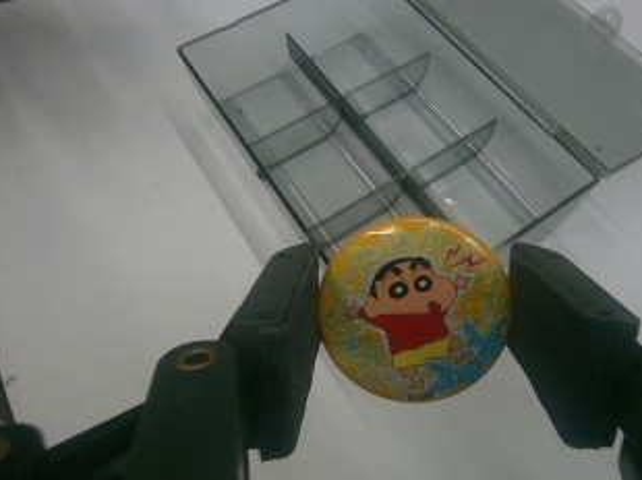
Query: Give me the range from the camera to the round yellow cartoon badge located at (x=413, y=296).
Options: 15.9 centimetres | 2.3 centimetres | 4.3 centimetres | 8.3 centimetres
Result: 8.3 centimetres
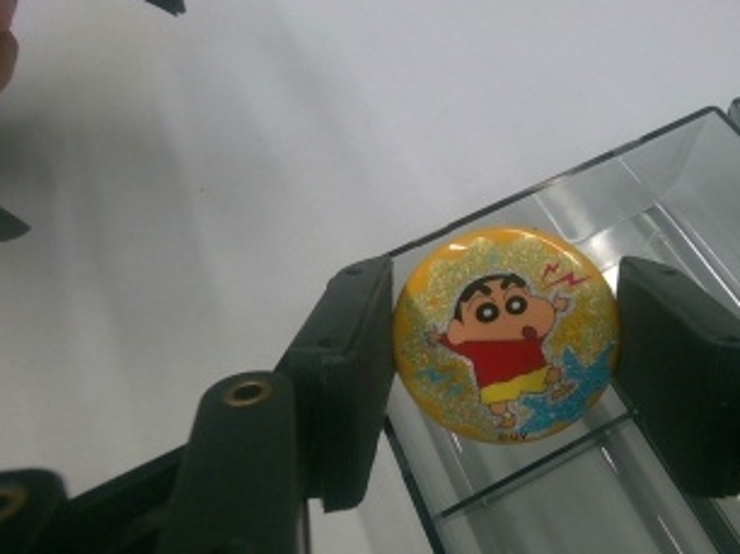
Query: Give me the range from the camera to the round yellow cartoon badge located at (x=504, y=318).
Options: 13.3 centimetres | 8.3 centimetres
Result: 8.3 centimetres
